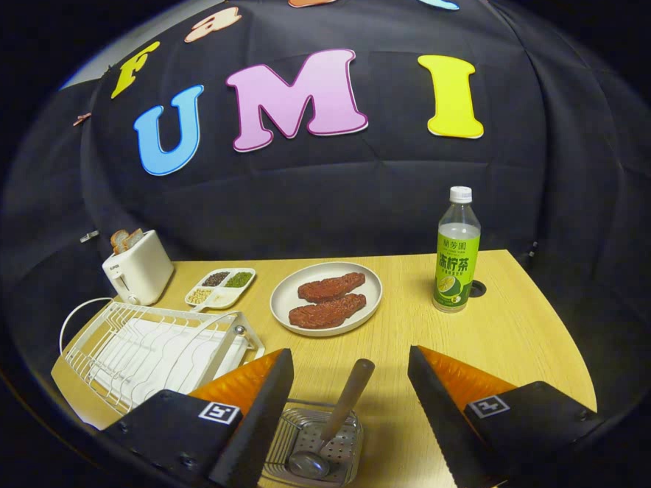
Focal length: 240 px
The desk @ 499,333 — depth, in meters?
0.250
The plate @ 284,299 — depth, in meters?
0.419
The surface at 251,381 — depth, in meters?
0.096
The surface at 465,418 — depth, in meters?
0.054
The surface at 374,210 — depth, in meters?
0.592
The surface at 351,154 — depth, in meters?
0.539
